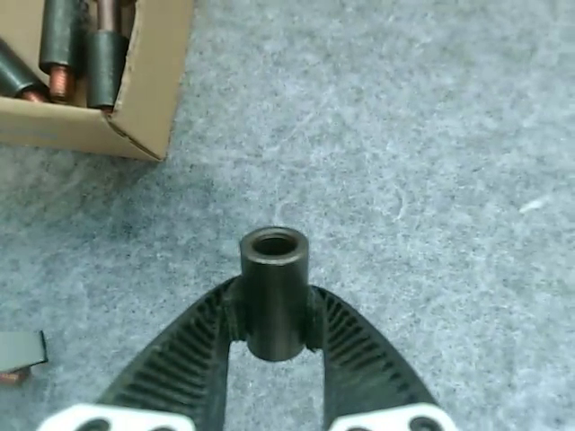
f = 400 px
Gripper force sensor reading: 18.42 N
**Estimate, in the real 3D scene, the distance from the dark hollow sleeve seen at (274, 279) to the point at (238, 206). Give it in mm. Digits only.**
76

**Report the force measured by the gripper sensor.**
The gripper force sensor reads 18.42 N.

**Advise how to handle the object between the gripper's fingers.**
Grip its sides firmly and keep it upright

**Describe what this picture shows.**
A robot gripper holds a dark hollow cylinder above a mottled grey surface, with a cardboard box of dark and copper-coloured parts at the top left and another part at the left edge.

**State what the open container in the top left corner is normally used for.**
Holding or storing items

